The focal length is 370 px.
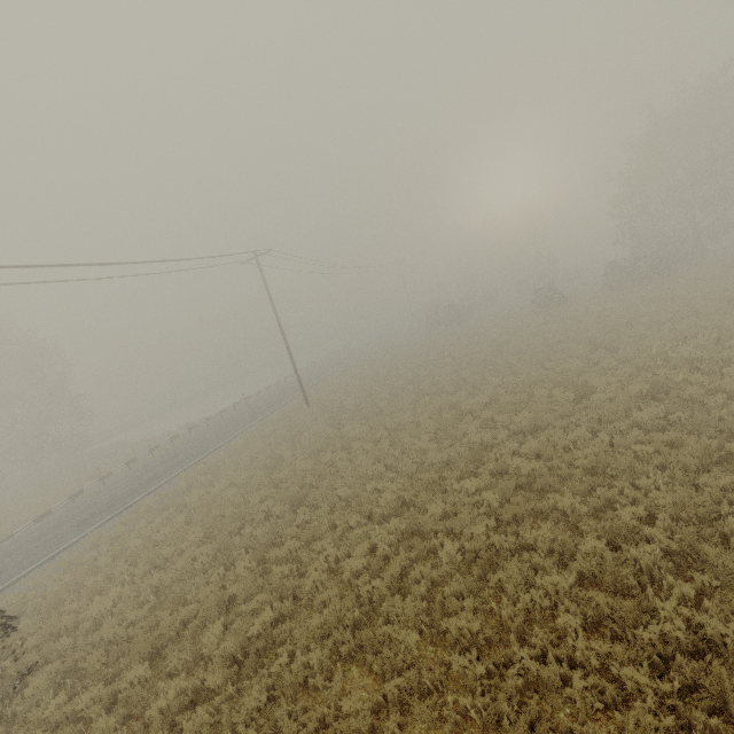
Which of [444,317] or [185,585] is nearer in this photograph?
[185,585]

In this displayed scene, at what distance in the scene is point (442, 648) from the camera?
6535 millimetres

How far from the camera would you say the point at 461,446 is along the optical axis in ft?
44.0

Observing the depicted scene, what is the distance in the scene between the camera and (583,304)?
103ft

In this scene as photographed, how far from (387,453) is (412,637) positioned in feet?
26.8

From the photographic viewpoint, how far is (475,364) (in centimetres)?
2395

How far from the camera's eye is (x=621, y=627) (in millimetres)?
5605

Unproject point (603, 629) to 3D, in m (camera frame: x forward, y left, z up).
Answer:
(5.97, -3.85, -4.26)

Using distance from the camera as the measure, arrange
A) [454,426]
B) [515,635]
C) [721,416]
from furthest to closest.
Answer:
[454,426] > [721,416] > [515,635]

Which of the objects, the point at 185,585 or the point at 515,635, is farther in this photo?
the point at 185,585

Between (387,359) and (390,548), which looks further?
(387,359)

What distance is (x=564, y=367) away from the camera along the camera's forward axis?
1869 cm

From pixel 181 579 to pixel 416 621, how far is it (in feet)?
25.7

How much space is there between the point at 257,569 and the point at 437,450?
6812mm

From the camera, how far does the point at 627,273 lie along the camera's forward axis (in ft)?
107

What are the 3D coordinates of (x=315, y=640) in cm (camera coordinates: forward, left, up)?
(749, 104, -558)

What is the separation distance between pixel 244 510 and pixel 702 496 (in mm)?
13422

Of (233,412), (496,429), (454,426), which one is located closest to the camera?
(496,429)

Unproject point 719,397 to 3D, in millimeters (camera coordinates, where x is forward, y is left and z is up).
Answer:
(10531, -10120, -872)
